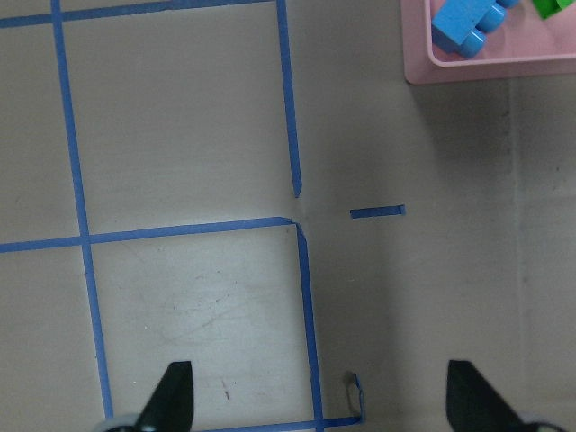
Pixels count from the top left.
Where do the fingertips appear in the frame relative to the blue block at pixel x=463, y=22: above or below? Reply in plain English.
The fingertips appear below the blue block at pixel x=463, y=22 in the frame.
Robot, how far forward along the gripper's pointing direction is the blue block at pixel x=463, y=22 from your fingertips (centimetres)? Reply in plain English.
Looking down the gripper's axis, the fingertips are behind the blue block at pixel x=463, y=22 by 28.0 cm.
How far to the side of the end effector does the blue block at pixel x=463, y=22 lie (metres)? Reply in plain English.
Laterally, the blue block at pixel x=463, y=22 lies away from the gripper tips by 0.156 m to the right.
